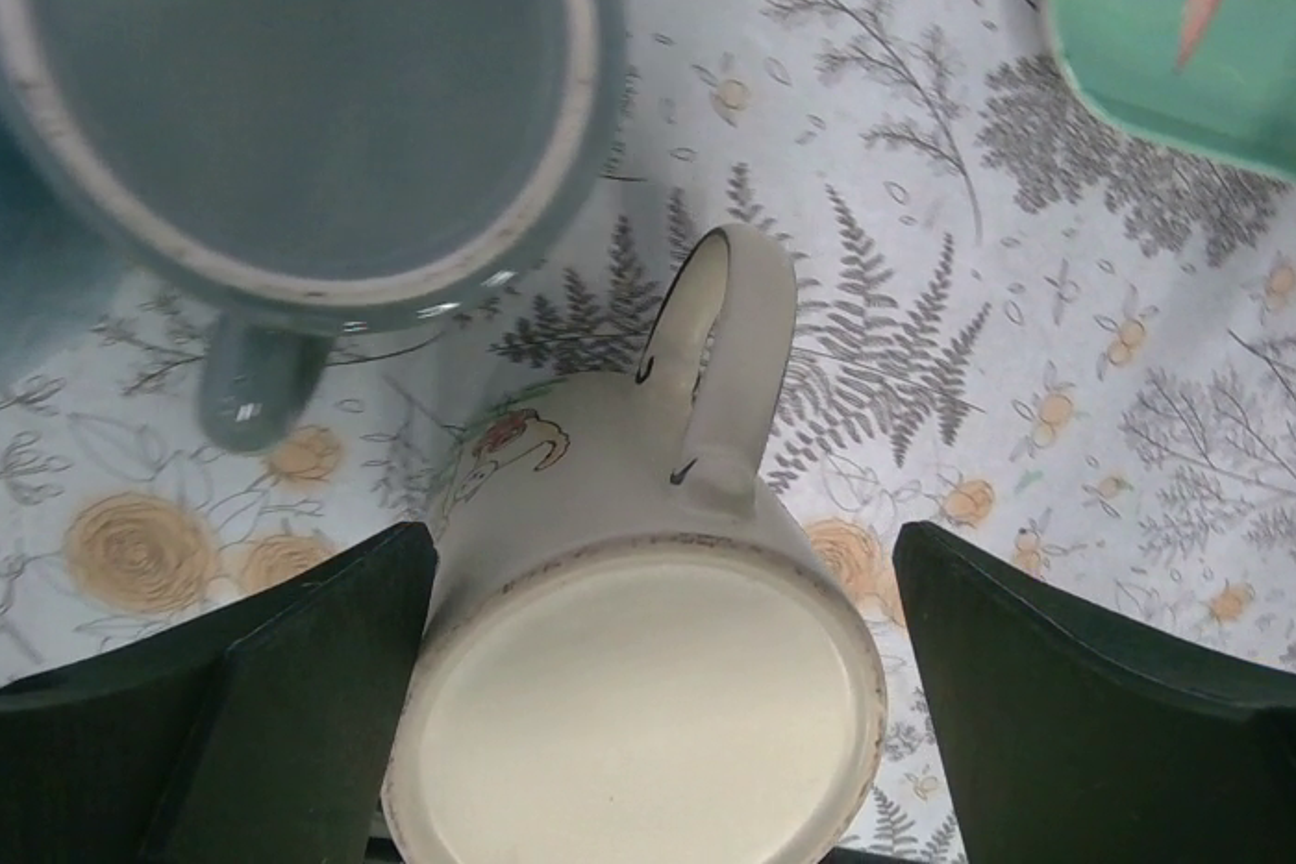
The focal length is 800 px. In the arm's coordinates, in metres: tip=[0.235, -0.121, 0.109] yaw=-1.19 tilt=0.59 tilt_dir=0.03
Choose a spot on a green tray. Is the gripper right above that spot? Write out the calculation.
Green tray: at (1274, 104)
Going straight down, the gripper lands at: (669, 528)
Error right in the picture ≈ 0.220 m
Error up in the picture ≈ 0.083 m
Picture right, in the arm's axes = (cos(yaw), sin(yaw)) = (cos(-1.19), sin(-1.19)) = (0.372, -0.928)
Picture up, in the arm's axes = (-sin(yaw), cos(yaw)) = (0.928, 0.372)
Move = error right * picture right + error up * picture up = 0.220 * (0.372, -0.928) + 0.083 * (0.928, 0.372) = (0.159, -0.173) m
Target = tip + move = (0.235, -0.121) + (0.159, -0.173) = (0.394, -0.294) m
Length of the move = sqrt(0.159^2 + (-0.173)^2) = 0.235 m
Lined up (within 0.02 m)? 0.235 >= 0.02, so no
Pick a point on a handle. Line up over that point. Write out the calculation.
Handle: at (265, 363)
Going straight down, the gripper lands at: (669, 528)
Error right in the picture ≈ -0.074 m
Error up in the picture ≈ 0.028 m
Picture right, in the arm's axes = (cos(yaw), sin(yaw)) = (cos(-1.19), sin(-1.19)) = (0.372, -0.928)
Picture up, in the arm's axes = (-sin(yaw), cos(yaw)) = (0.928, 0.372)
Move = error right * picture right + error up * picture up = -0.074 * (0.372, -0.928) + 0.028 * (0.928, 0.372) = (-0.002, 0.079) m
Target = tip + move = (0.235, -0.121) + (-0.002, 0.079) = (0.233, -0.042) m
Length of the move = sqrt((-0.002)^2 + 0.079^2) = 0.079 m
Already lined up (within 0.02 m)? 0.079 >= 0.02, so no
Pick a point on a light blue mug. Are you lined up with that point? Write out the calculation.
Light blue mug: at (4, 271)
Going straight down, the gripper lands at: (669, 528)
Error right in the picture ≈ -0.113 m
Error up in the picture ≈ 0.048 m
Picture right, in the arm's axes = (cos(yaw), sin(yaw)) = (cos(-1.19), sin(-1.19)) = (0.372, -0.928)
Picture up, in the arm's axes = (-sin(yaw), cos(yaw)) = (0.928, 0.372)
Move = error right * picture right + error up * picture up = -0.113 * (0.372, -0.928) + 0.048 * (0.928, 0.372) = (0.003, 0.123) m
Target = tip + move = (0.235, -0.121) + (0.003, 0.123) = (0.238, 0.002) m
Length of the move = sqrt(0.003^2 + 0.123^2) = 0.123 m
Lined up (within 0.02 m)? 0.123 >= 0.02, so no
